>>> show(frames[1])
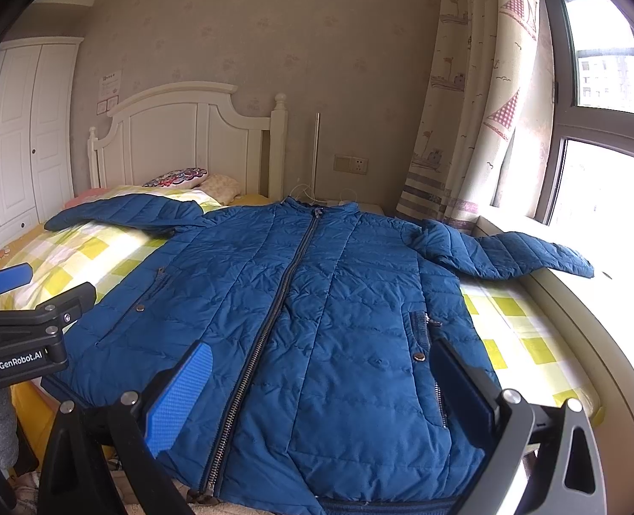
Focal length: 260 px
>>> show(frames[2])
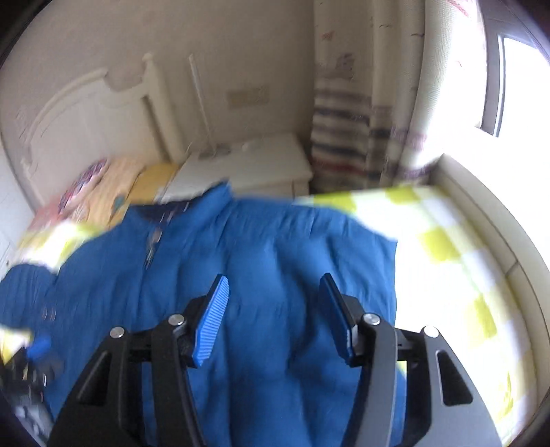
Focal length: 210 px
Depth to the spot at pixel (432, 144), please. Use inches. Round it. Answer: Looks like 10 inches.
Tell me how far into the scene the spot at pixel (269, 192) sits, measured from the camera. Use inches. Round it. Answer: It's about 26 inches away.
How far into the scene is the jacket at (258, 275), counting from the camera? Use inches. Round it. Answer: I'd say 7 inches.
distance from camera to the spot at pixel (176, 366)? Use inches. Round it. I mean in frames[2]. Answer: That's 2 inches.
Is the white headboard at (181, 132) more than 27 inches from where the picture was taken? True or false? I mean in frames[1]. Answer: True
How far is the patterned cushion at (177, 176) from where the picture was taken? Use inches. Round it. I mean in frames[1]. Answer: I'd estimate 42 inches.
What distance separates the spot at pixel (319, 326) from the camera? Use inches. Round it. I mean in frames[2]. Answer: The depth is 6 inches.
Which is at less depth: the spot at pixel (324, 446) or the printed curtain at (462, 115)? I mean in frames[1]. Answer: It's the spot at pixel (324, 446).
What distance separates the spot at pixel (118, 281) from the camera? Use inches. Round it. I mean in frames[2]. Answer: The depth is 8 inches.
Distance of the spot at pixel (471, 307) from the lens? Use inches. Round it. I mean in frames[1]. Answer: I'd say 14 inches.
